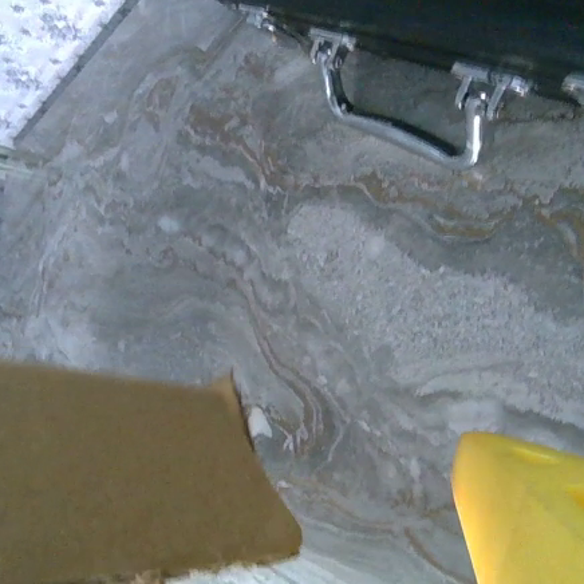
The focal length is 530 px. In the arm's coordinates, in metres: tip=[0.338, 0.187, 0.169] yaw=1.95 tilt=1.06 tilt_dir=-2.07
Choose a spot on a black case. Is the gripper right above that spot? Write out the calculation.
Black case: pixel (544, 14)
Going straight down, the gripper lands at: (577, 433)
Offset right in the image ≈ 0.037 m, ignoring height (the point only appears left of the landing spot because of the viewpoint)
Offset up in the image ≈ 0.119 m
Image right, in the arm's axes = (cos(yaw), sin(yaw)) = (cos(1.95), sin(1.95)) = (-0.370, 0.929)
Image up, in the arm's axes = (-sin(yaw), cos(yaw)) = (-0.929, -0.370)
Move = offset right × image right + offset up × image up = 0.037 × (-0.370, 0.929) + 0.119 × (-0.929, -0.370) = (-0.124, -0.010) m
Goal = tip + move = (0.338, 0.187) + (-0.124, -0.010) = (0.214, 0.177) m
Distance to move = √((-0.124)² + (-0.010)²) = 0.124 m
Lined up (within 0.02 m)? 0.124 ≥ 0.02, so no
